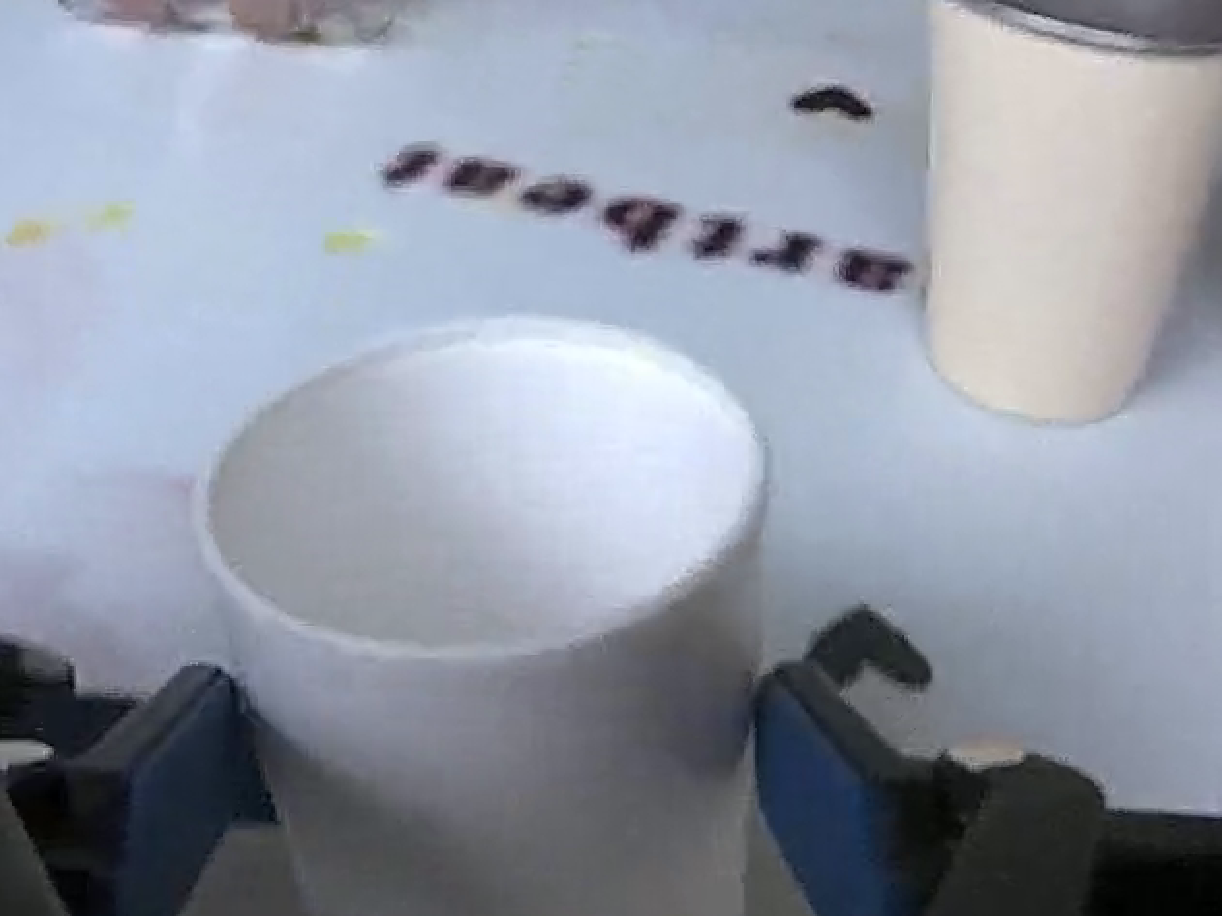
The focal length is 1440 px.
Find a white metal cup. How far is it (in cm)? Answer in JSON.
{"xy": [481, 552], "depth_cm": 15.0}
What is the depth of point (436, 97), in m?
0.480
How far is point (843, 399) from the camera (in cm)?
33.6
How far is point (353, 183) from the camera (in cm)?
43.1
